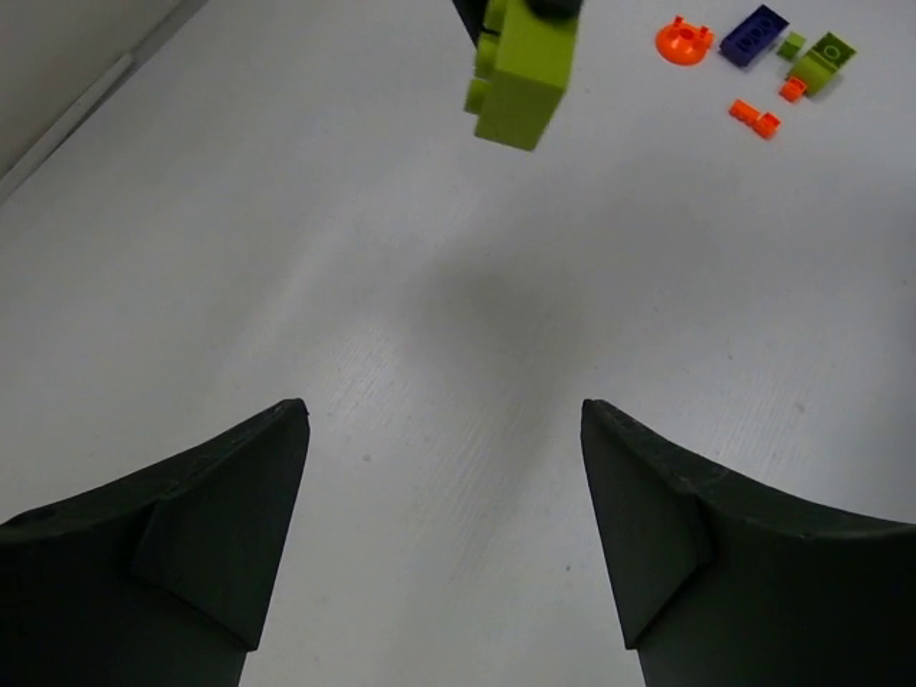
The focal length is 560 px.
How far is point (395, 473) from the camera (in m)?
0.36
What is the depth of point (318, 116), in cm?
44.7
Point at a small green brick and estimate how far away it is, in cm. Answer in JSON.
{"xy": [793, 43], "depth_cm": 48.8}
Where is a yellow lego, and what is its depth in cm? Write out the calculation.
Location: (523, 65)
Edge pixels: (475, 62), (566, 85)
Size in pixels = √((566 − 475)² + (85 − 62)²) = 94 px
Actual size ≈ 2.5 cm
Distance = focal length × actual size ÷ size in pixels = 560 × 2.5 ÷ 94 = 14.9 cm
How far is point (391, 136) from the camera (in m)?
0.45
